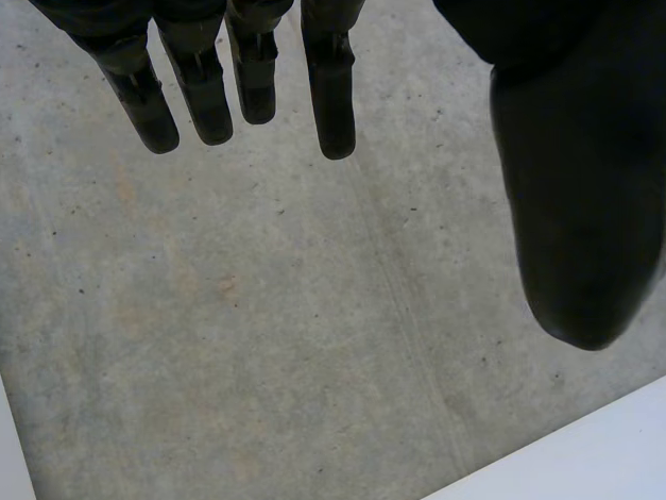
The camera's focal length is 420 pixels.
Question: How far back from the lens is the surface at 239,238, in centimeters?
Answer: Approximately 64.4 cm.

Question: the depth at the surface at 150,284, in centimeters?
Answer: Approximately 61.6 cm.

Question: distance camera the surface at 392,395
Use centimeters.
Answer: Approximately 64.9 cm.

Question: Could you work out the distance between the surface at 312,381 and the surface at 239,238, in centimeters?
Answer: Approximately 24.5 cm.

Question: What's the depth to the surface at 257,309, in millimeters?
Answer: Approximately 635 mm.

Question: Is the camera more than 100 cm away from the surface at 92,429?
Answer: No.

